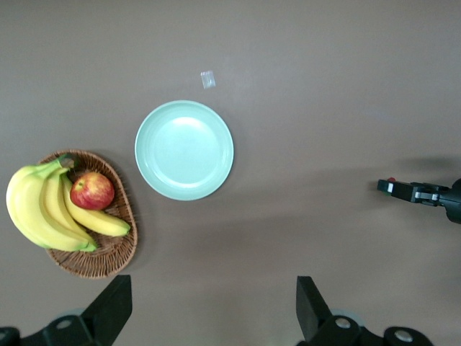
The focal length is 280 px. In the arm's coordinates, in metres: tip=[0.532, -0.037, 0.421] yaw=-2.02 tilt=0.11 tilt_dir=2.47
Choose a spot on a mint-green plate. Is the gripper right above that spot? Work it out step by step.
Mint-green plate: at (183, 145)
Going straight down, the gripper lands at: (232, 167)
Error right in the picture ≈ -0.100 m
Error up in the picture ≈ 0.046 m
Picture right, in the arm's axes = (cos(yaw), sin(yaw)) = (cos(-2.02), sin(-2.02)) = (-0.434, -0.901)
Picture up, in the arm's axes = (-sin(yaw), cos(yaw)) = (0.901, -0.434)
Move = error right × picture right + error up × picture up = -0.100 × (-0.434, -0.901) + 0.046 × (0.901, -0.434) = (0.085, 0.070) m
New position = tip + move = (0.532, -0.037) + (0.085, 0.070) = (0.617, 0.033) m
Distance to move = √(0.085² + 0.070²) = 0.110 m
Lined up (within 0.02 m)? 0.110 ≥ 0.02, so no
